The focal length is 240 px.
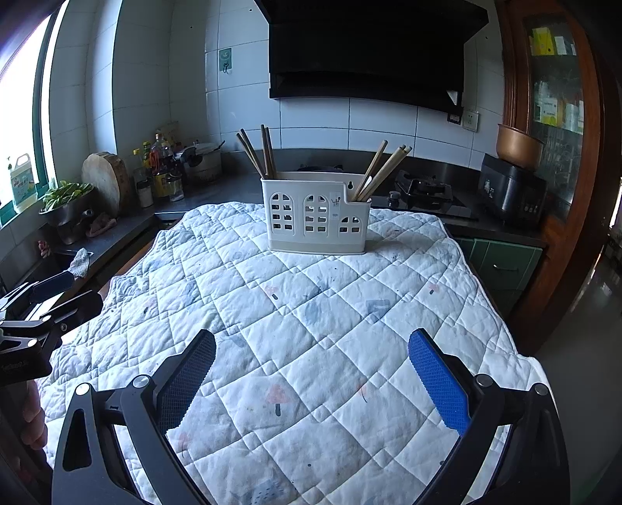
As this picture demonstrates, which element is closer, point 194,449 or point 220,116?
point 194,449

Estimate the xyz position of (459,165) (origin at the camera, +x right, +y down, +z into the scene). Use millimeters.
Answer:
(780, -520, 997)

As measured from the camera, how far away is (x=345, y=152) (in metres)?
1.05

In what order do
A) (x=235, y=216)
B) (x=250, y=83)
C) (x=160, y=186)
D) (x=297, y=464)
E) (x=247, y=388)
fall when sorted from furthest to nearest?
(x=250, y=83), (x=160, y=186), (x=235, y=216), (x=247, y=388), (x=297, y=464)

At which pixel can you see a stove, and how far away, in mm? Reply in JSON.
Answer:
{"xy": [424, 190], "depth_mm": 831}

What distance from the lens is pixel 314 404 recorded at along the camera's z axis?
22.1 centimetres

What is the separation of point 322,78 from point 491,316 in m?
1.07

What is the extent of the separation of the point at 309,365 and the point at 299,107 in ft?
3.66

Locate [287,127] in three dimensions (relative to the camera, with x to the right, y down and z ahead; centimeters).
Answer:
(-10.8, -66.8, 102.9)

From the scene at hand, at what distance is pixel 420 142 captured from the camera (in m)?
0.98

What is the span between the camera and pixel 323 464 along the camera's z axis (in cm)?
16.4

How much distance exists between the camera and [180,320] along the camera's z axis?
312 mm

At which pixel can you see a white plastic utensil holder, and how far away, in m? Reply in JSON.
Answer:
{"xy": [316, 218], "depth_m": 0.420}

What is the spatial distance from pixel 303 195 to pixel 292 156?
80.8 centimetres

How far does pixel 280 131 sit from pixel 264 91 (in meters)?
0.23

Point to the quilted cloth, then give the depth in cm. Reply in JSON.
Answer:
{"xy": [311, 319], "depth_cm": 32.3}

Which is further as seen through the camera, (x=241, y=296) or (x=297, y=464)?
(x=241, y=296)

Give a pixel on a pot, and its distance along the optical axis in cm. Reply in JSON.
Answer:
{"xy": [202, 163], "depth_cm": 95.7}

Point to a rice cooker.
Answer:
[513, 183]

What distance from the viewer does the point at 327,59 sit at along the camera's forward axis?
741mm

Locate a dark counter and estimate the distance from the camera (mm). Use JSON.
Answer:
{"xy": [202, 194], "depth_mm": 884}

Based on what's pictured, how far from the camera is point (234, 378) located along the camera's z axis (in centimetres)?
24.3

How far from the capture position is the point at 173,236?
51.6cm
